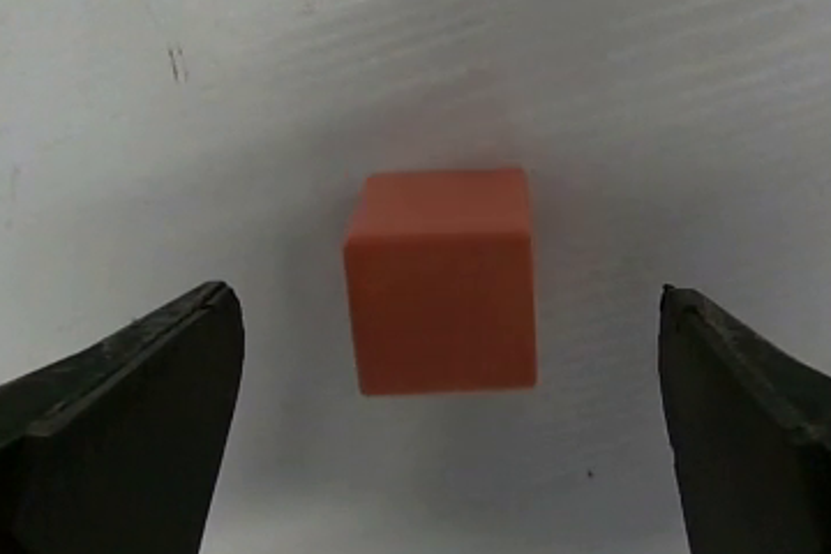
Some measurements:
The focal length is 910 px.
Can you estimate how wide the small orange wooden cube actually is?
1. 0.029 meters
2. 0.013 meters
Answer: 1
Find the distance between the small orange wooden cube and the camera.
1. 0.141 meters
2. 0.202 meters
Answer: 1
